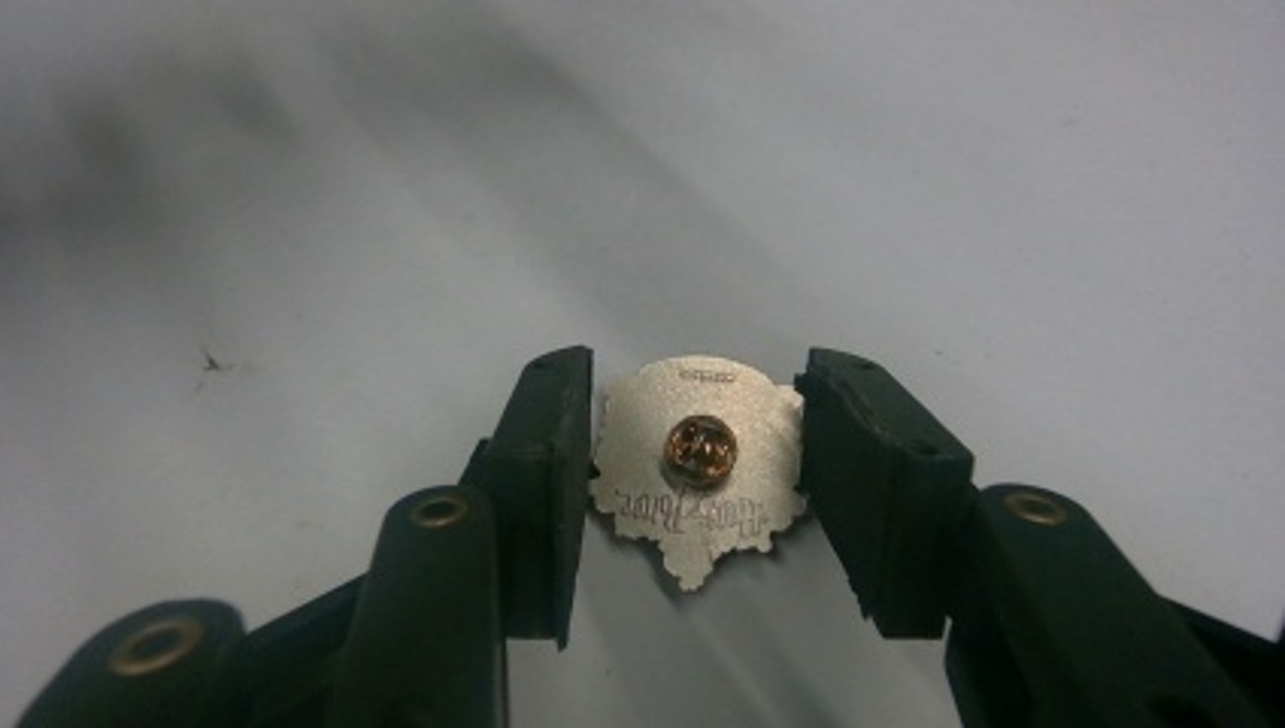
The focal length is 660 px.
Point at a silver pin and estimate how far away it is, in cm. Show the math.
Position in the image: (698, 468)
Endpoints: (698, 359), (698, 586)
Span in the image = 586 - 359 = 227 px
Physical span ~ 3.4 cm
Distance = focal length * physical span / span in the image = 660 * 3.4 / 227 = 9.9 cm
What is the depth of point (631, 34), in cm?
17.2
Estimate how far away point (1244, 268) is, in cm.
13.0
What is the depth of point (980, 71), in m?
0.163
